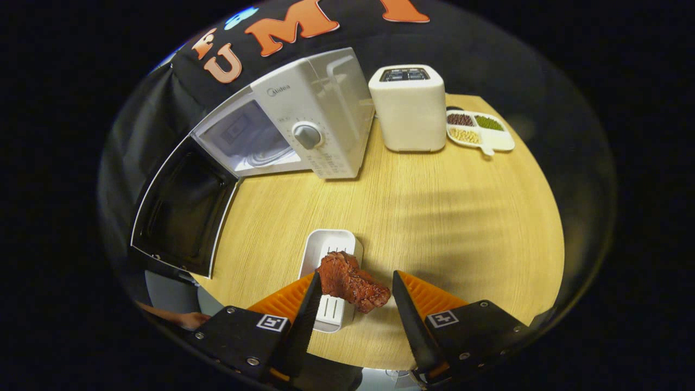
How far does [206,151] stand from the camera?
35.0cm

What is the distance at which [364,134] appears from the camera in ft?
1.087

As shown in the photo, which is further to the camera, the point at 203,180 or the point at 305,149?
the point at 203,180

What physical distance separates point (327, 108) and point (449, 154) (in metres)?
0.238

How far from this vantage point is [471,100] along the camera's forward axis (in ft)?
1.257

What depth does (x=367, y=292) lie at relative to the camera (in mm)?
146

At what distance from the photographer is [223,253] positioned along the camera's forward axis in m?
0.349

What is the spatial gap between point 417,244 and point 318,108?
249mm

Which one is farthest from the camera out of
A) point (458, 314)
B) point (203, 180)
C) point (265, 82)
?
point (203, 180)

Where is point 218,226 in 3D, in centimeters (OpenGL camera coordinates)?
(-37.7, -7.5, -39.0)

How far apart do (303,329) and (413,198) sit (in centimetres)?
25.6

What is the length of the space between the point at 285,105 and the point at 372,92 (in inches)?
5.27

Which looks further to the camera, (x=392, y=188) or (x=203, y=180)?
(x=203, y=180)

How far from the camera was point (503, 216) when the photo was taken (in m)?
0.208

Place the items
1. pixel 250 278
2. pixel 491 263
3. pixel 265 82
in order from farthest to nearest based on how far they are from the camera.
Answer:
pixel 250 278 → pixel 491 263 → pixel 265 82

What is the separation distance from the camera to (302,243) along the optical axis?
0.978 feet

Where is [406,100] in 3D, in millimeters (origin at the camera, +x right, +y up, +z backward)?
(79, 173, -214)

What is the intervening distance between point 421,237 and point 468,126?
0.292 m

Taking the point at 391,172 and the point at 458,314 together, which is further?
the point at 391,172

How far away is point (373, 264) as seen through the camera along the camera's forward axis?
9.62 inches

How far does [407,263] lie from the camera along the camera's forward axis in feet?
0.754

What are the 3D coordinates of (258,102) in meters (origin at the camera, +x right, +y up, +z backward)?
(-0.125, 0.151, -0.174)

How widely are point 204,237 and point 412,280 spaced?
504 millimetres
